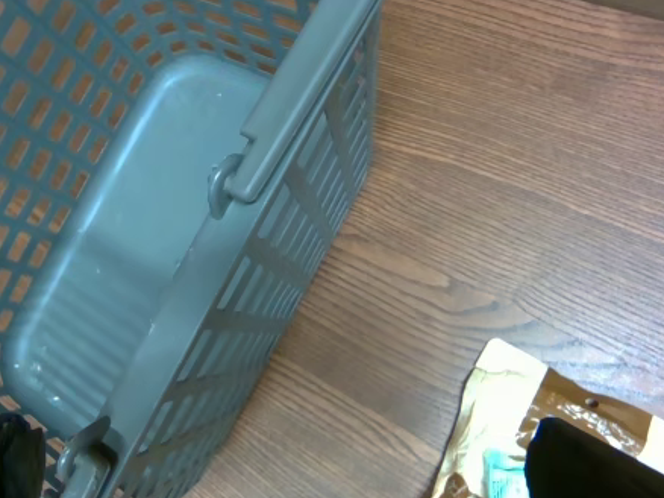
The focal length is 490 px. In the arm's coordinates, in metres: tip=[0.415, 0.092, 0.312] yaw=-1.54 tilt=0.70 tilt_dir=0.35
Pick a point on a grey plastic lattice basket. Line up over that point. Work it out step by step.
Grey plastic lattice basket: at (164, 223)
Where the gripper would land: (372, 389)
Gap right in the picture: about -0.182 m
Gap up in the picture: about 0.146 m
Picture right, in the arm's axes = (cos(yaw), sin(yaw)) = (cos(-1.54), sin(-1.54)) = (0.031, -1.000)
Picture up, in the arm's axes = (-sin(yaw), cos(yaw)) = (1.000, 0.031)
Move = gap right * picture right + gap up * picture up = -0.182 * (0.031, -1.000) + 0.146 * (1.000, 0.031) = (0.140, 0.187) m
New position = tip + move = (0.415, 0.092) + (0.140, 0.187) = (0.555, 0.279) m
Length of the move = sqrt(0.140^2 + 0.187^2) = 0.234 m
Lined up already (within 0.02 m)? 0.234 >= 0.02, so no
